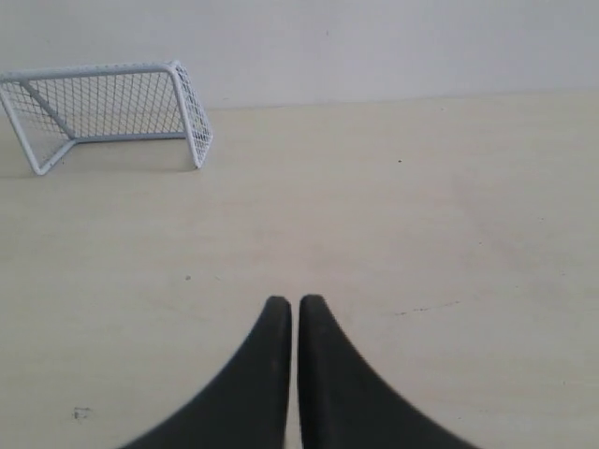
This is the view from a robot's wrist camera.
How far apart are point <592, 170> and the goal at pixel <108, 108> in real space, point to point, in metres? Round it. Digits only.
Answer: 0.60
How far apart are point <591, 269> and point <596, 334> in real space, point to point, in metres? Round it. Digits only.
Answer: 0.07
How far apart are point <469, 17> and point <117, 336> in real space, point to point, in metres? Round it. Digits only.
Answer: 0.53
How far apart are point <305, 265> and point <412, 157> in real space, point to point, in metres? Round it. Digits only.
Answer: 0.21
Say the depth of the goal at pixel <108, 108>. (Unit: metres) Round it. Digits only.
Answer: 0.65
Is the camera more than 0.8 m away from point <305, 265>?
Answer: No
